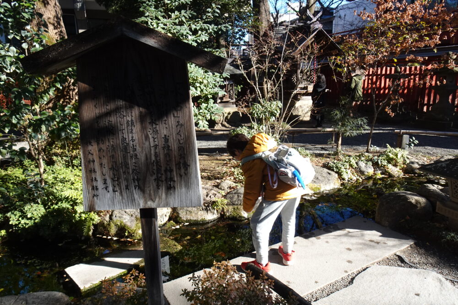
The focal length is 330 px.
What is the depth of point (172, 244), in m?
4.438
